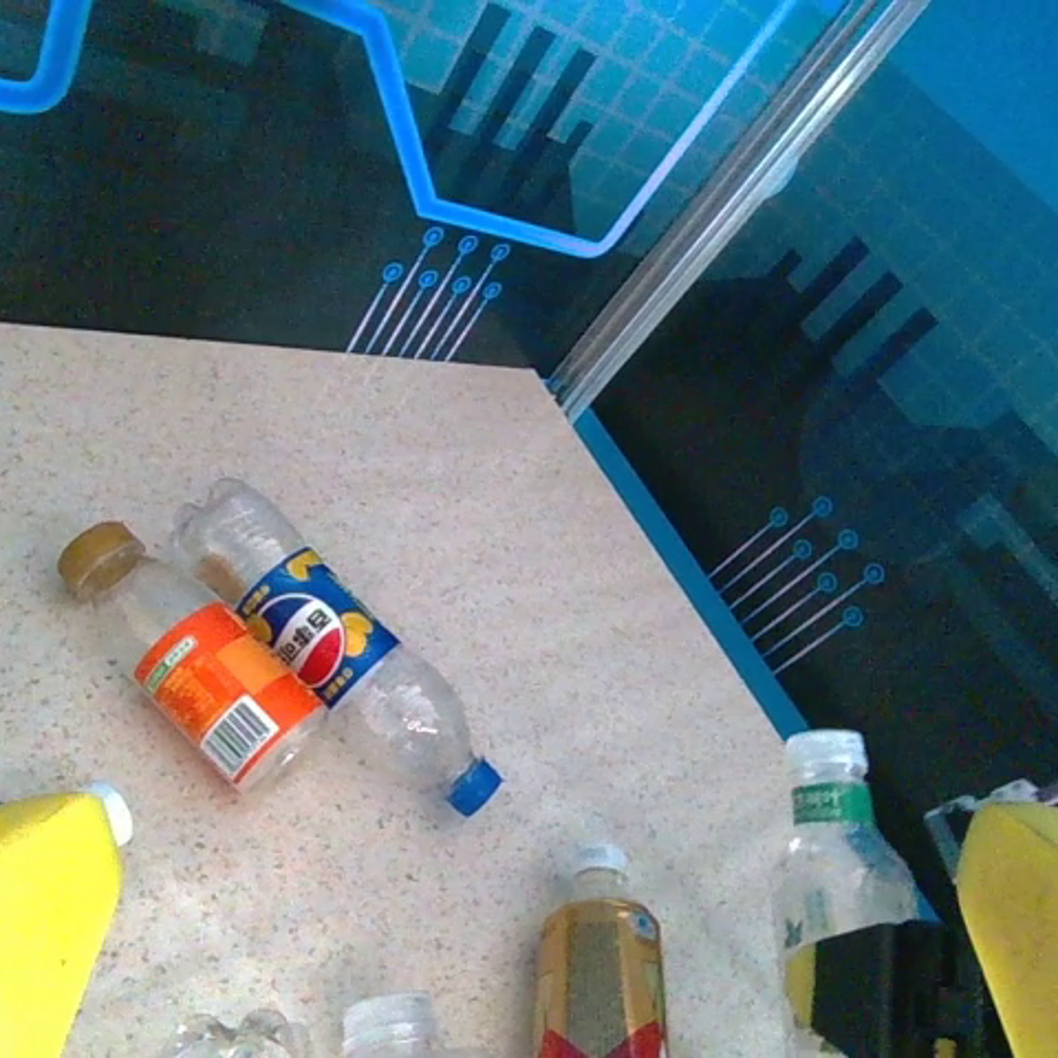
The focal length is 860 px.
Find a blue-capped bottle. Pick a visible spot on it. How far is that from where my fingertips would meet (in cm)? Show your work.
Where the fingertips would meet: at (536, 843), depth ≈ 9.3 cm
Blue-capped bottle: at (400, 715), depth ≈ 46.0 cm
Forward = object depth - fingertip depth = 46.0 - 9.3 = 36.7 cm
Right of the fingertips ≈ -6.8 cm
Down from the fingertips ≈ 6.6 cm
Total distance = sqrt(forward^2 + right^2 + down^2) = sqrt(36.7^2 + (-6.8)^2 + 6.6^2) = 37.9 cm
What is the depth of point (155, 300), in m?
0.59
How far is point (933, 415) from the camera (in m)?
0.69
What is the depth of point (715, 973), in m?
0.53
